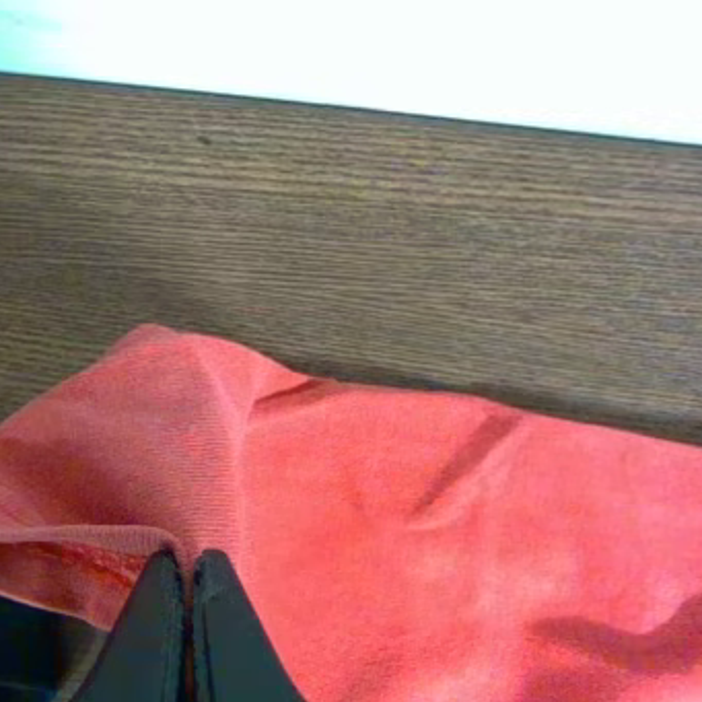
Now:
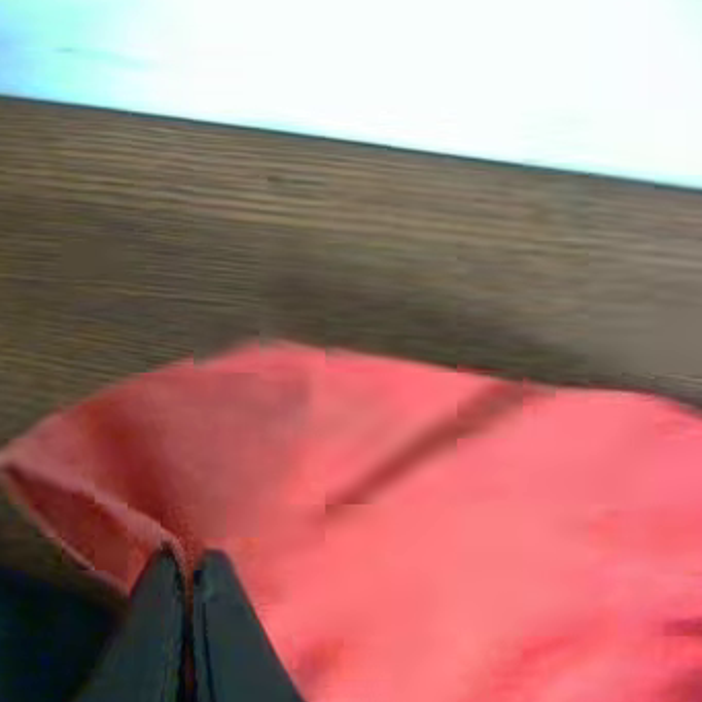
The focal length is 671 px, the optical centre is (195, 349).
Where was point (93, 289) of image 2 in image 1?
[23, 258]
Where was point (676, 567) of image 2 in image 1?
[614, 519]
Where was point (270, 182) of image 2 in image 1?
[202, 144]
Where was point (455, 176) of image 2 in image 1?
[391, 132]
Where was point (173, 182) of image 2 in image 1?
[104, 147]
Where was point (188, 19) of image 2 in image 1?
out of view
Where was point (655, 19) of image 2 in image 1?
out of view
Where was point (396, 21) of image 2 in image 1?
out of view
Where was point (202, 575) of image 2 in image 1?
on the gripper
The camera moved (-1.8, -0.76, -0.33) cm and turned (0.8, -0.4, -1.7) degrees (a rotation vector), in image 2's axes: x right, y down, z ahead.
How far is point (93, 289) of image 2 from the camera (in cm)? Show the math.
Same point in image 1: (23, 258)
Lens distortion: small
Corrected for the turn = (23, 258) rotated by (-0.8, 0.4, 1.7) degrees = (31, 263)
Disparity in x = 31 - 93 = -62 px
Pixels from centre = 31 - 195 = -164 px
Depth = (focal length × move right - pixels from centre × move ahead) / disparity = (671 × (-1.8) - (-164) × (-0.33)) / (-62) = (-1207.8 - 54.12) / (-62) = -1261.92 / (-62) = 20.4 cm
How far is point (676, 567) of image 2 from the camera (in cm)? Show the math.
Same point in image 1: (614, 519)
Lens distortion: too large to triangulate
Depth ≈ 17.6 cm
